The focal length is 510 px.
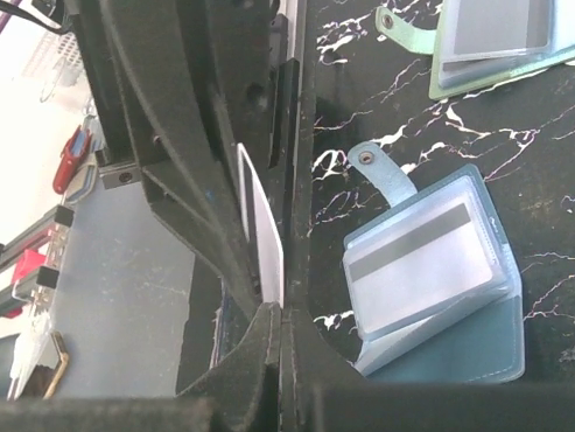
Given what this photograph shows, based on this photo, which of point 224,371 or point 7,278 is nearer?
point 224,371

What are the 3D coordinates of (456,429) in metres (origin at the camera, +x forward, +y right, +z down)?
(0.031, 0.011, 0.013)

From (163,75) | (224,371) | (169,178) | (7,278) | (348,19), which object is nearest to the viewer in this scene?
(224,371)

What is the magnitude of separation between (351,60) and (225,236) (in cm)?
30.9

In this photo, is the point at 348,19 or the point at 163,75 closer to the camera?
the point at 163,75

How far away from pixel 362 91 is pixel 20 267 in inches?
28.26

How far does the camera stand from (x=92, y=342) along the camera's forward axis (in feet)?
1.998

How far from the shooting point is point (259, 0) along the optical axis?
0.174m

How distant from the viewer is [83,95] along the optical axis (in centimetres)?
93.9

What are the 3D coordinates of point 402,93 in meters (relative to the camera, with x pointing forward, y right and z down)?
(0.385, 0.087, -0.091)

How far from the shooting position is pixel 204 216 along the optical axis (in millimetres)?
196

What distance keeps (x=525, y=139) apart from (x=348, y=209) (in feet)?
0.432

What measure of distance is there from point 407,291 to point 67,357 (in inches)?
20.21

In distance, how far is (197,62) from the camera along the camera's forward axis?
0.176 metres

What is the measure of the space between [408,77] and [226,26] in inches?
9.69

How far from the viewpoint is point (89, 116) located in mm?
916

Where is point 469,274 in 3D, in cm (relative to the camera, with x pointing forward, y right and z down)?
(27.2, 9.9, 3.2)

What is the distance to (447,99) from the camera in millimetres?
351

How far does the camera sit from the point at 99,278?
2.185 ft

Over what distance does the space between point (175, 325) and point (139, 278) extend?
0.384 ft

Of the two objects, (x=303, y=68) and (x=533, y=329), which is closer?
(x=533, y=329)

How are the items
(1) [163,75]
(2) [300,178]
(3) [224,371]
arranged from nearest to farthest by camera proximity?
(3) [224,371] → (1) [163,75] → (2) [300,178]

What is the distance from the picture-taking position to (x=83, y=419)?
32 mm
